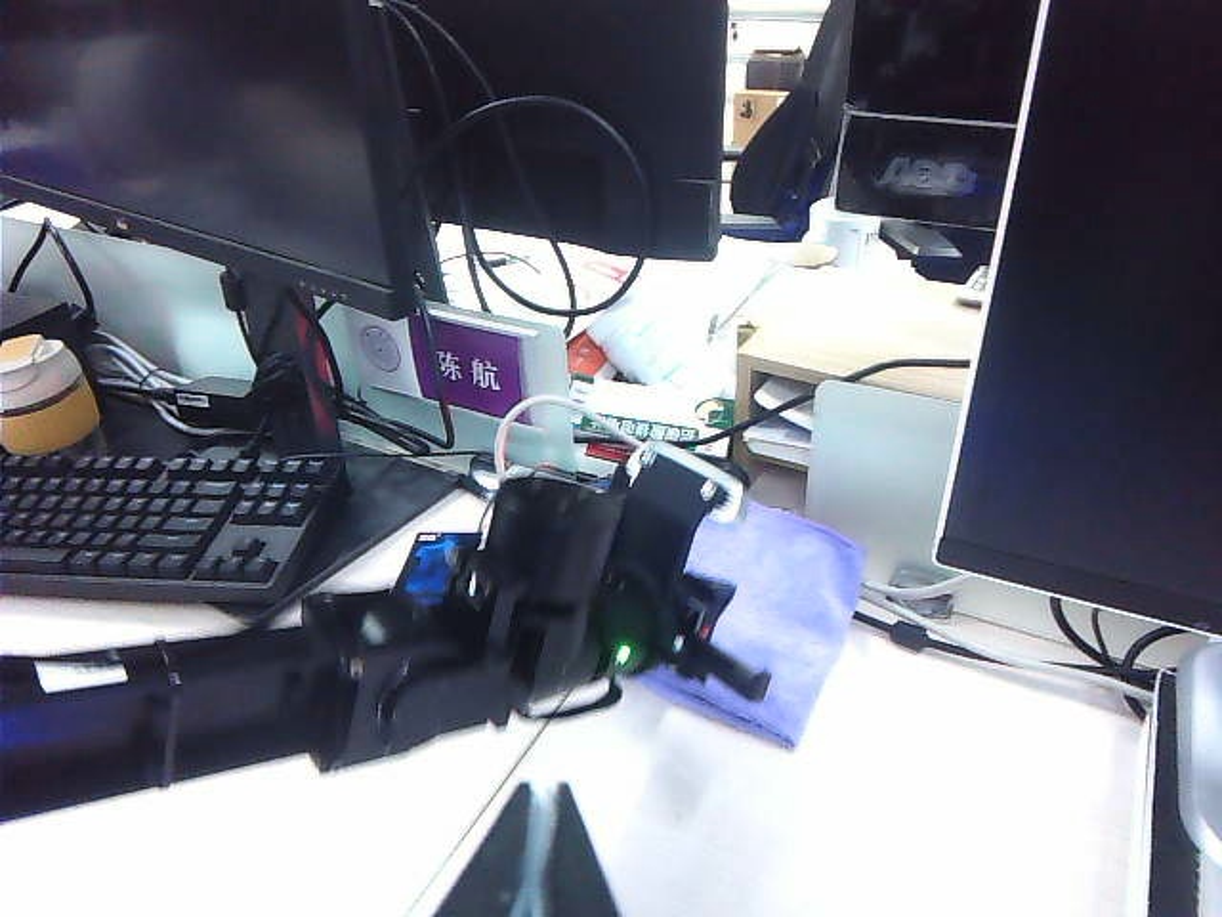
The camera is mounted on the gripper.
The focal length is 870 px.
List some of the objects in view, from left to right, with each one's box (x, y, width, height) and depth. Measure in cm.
1. black keyboard: [0, 455, 346, 149]; 65.9 cm
2. yellow cup: [0, 334, 99, 121]; 73.6 cm
3. black computer monitor: [0, 0, 433, 317]; 46.5 cm
4. black computer monitor: [397, 0, 330, 260]; 63.8 cm
5. purple name plate: [411, 317, 112, 99]; 69.6 cm
6. cardboard box: [747, 50, 59, 42]; 365.4 cm
7. black computer monitor: [836, 0, 203, 231]; 61.4 cm
8. black computer monitor: [938, 0, 284, 634]; 34.7 cm
9. black desk mat: [1148, 674, 51, 243]; 38.5 cm

